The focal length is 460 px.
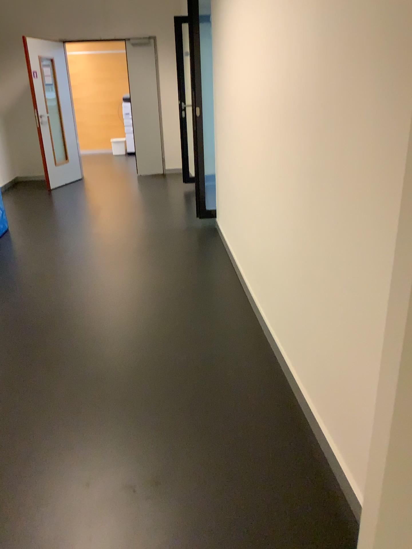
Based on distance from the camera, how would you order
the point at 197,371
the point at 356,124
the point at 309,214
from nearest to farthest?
the point at 356,124, the point at 309,214, the point at 197,371

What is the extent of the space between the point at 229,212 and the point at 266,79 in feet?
4.58

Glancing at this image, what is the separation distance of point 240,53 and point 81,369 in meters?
2.00

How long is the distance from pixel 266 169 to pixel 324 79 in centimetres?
87

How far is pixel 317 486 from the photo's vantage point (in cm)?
154

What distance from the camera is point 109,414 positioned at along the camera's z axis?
194cm

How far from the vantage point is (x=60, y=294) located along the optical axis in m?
3.10

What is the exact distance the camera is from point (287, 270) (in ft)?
6.70

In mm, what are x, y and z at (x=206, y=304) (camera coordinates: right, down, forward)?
(6, 229, 2891)

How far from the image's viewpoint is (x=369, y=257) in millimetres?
1215

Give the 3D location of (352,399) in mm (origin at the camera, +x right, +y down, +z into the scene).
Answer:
(450, 400, 1396)

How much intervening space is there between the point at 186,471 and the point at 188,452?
0.09 metres

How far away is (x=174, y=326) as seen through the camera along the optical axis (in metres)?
2.65

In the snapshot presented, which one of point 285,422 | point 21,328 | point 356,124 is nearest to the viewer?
point 356,124

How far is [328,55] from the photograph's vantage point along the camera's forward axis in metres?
1.39

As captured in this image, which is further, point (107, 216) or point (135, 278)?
point (107, 216)

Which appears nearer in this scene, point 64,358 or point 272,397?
point 272,397

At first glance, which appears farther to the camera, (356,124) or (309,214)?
(309,214)

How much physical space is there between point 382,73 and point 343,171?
33 cm

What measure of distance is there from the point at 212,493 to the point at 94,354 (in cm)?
109

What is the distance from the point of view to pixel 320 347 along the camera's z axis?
1.67m

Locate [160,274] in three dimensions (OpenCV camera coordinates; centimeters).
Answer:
(-33, 4, 337)

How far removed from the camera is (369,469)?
38.0 inches
